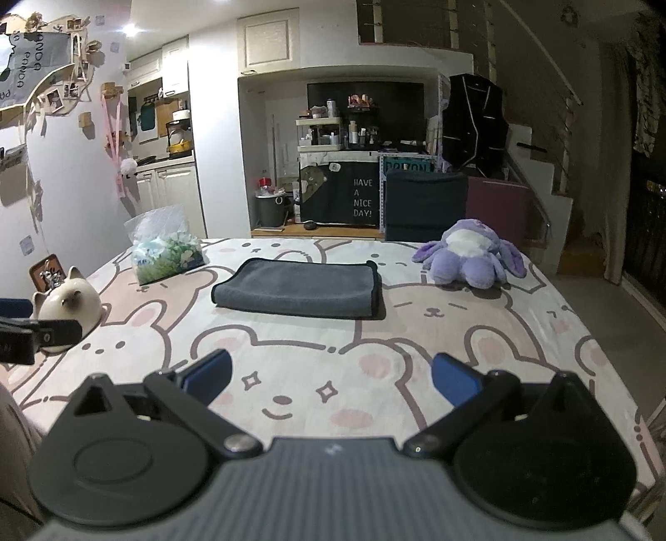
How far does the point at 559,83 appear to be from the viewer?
1.439m

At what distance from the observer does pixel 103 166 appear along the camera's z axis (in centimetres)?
93.6

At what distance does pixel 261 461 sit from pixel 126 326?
56.7 centimetres

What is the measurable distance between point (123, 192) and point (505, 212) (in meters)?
2.119

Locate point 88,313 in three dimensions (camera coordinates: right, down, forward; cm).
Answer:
(-46.5, 5.9, 45.3)

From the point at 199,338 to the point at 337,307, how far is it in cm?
22.7

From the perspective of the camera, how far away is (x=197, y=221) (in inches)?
95.29

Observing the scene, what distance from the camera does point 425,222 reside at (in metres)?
1.311

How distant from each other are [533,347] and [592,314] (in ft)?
6.198

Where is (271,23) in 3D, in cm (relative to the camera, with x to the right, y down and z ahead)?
(-42.5, -178.0, 154.7)

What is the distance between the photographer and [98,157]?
35.27 inches

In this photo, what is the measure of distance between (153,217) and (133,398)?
26.20 inches

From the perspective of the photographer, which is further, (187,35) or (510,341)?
(187,35)

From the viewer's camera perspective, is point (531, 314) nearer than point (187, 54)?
Yes

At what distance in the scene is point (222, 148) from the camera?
206.9cm

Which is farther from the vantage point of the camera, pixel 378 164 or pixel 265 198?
pixel 265 198

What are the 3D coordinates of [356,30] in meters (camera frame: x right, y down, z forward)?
(0.152, -1.644, 1.524)

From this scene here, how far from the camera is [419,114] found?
2118 mm

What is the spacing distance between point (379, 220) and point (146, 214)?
181.5 centimetres

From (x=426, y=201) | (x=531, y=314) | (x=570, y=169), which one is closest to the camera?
(x=531, y=314)

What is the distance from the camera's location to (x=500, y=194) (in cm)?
168.8

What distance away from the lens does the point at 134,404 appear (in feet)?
0.247

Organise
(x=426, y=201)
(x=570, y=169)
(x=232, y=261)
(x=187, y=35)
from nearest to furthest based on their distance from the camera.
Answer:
(x=232, y=261)
(x=426, y=201)
(x=187, y=35)
(x=570, y=169)
